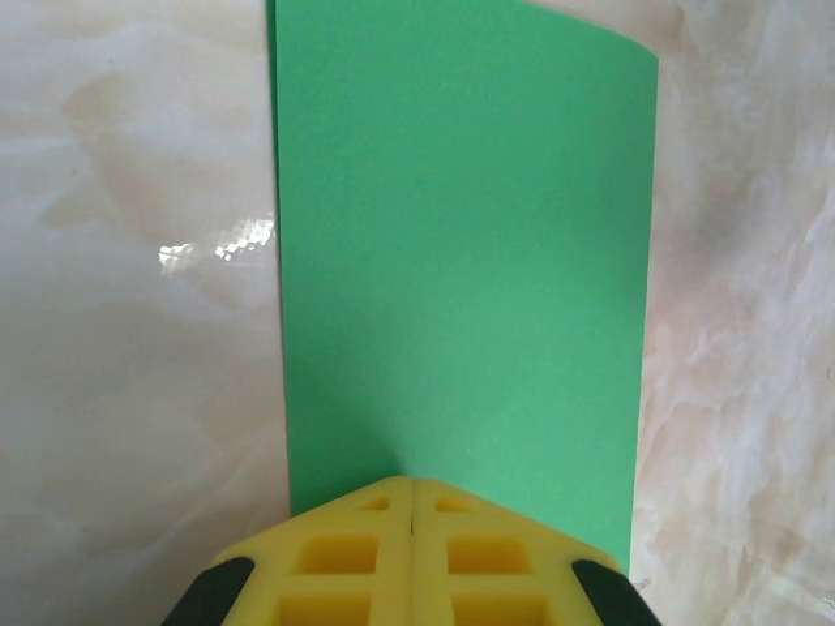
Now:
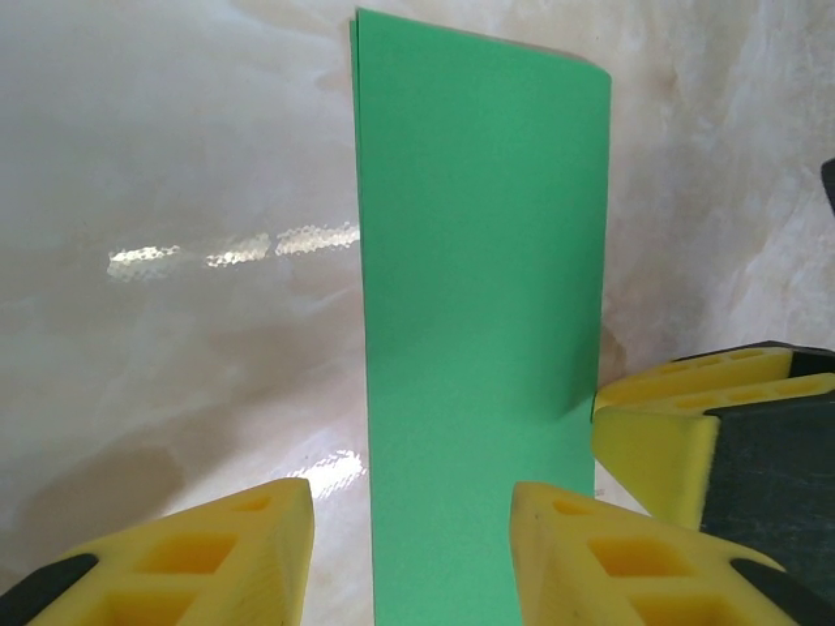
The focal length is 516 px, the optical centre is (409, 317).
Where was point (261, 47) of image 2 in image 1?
out of view
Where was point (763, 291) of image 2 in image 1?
[829, 258]
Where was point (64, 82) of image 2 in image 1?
out of view
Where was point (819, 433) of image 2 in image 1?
out of view
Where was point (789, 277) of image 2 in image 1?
out of view
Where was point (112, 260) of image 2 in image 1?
out of view
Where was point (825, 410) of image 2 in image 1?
out of view
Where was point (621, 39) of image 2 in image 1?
out of view
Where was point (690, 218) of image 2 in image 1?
[725, 200]
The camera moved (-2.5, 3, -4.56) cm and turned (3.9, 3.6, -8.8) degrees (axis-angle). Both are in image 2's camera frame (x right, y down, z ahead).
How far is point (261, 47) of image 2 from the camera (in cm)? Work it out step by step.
Match in image 1: out of view, so can't triangulate
Depth by eye ≈ 9.7 cm
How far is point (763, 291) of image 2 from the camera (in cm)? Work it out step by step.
Match in image 1: (829, 258)
Lens distortion: small
Corrected for the turn = (829, 258) rotated by (-3.9, -3.6, 8.8) degrees = (778, 354)
Parallax in y = 354 − 291 = 63 px
Pixels from centre = 354 − 317 = 37 px
Depth = (focal length × move down − pixels from centre × move ahead) ÷ parallax = (516 × 3 − 37 × (-4.56)) ÷ 63 = (1548 − (-168.72)) ÷ 63 = 1716.72 ÷ 63 = 27.2 cm
